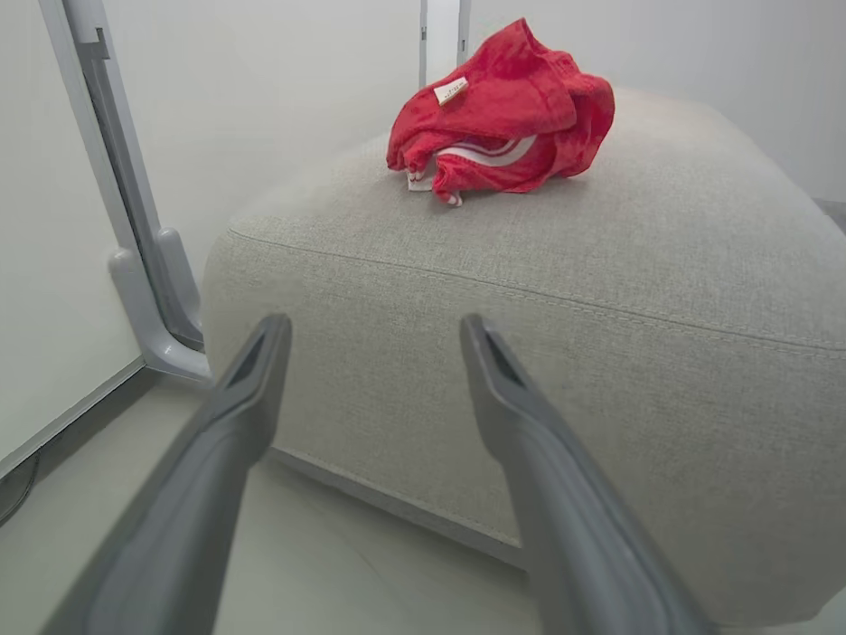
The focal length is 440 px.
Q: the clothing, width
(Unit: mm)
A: Around 142 millimetres, I'd say.
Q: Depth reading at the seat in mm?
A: 273 millimetres, roughly.
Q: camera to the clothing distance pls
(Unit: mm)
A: 322 millimetres from the camera.
